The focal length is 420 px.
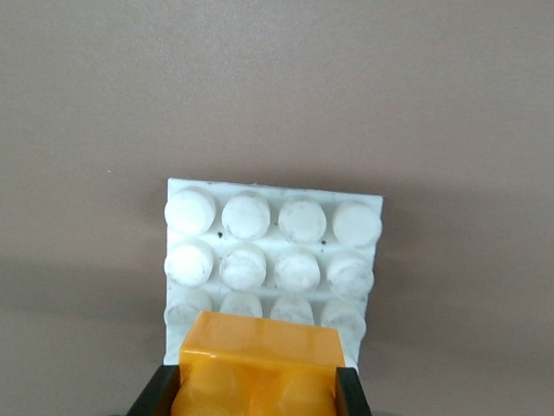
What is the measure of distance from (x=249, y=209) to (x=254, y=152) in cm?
3.7

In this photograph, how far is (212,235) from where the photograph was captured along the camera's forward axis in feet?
0.82

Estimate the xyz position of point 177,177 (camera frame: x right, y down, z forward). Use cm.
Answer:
(-5.9, -1.8, 25.4)

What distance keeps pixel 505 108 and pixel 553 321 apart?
15.0 cm

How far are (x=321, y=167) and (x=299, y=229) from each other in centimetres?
4.2

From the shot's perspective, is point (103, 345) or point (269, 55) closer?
point (269, 55)

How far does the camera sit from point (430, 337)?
280 mm

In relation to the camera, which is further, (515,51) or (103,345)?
(103,345)

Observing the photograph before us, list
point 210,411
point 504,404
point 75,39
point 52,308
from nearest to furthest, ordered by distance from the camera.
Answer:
point 210,411
point 75,39
point 52,308
point 504,404

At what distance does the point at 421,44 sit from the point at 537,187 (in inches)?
4.51

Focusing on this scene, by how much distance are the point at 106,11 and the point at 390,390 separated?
29.7 cm

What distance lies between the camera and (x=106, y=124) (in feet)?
0.81

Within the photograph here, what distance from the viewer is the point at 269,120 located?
0.25 m

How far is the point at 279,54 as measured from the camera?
0.24 meters

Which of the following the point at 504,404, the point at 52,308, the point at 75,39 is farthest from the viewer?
the point at 504,404

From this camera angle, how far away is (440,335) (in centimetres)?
28.0

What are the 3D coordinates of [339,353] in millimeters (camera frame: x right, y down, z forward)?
(24, 56, 158)

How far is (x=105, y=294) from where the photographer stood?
0.27 metres

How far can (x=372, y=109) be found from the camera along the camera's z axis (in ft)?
0.81

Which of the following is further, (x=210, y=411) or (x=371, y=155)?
(x=371, y=155)

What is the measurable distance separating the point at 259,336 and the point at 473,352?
19.4 cm

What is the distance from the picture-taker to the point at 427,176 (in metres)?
0.26

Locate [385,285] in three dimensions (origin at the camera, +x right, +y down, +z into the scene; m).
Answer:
(0.071, 0.051, 0.272)
